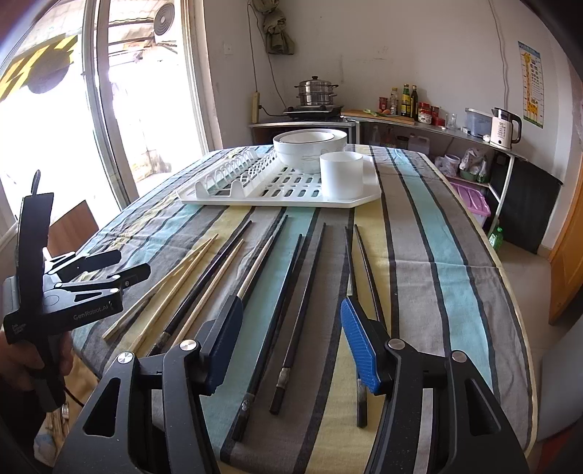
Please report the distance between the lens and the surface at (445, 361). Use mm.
Roughly 63 mm.
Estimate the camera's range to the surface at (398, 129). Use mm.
About 1302 mm.
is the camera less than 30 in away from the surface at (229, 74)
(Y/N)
N.
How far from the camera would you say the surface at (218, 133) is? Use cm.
122.9 cm.
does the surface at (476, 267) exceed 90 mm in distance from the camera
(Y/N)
Y.
